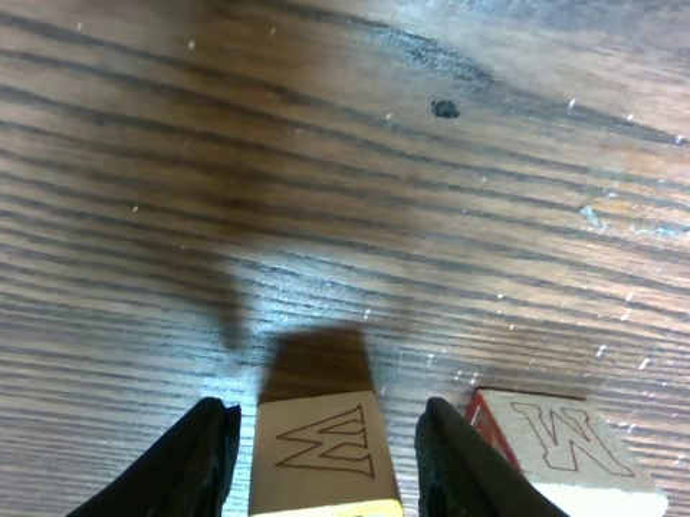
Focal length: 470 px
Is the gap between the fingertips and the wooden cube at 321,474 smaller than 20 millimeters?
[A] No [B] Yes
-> [B]
